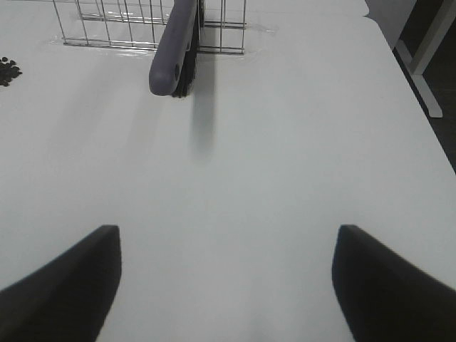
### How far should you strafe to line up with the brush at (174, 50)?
4.8 centimetres left or so.

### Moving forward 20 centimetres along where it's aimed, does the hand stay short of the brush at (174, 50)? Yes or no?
Yes.

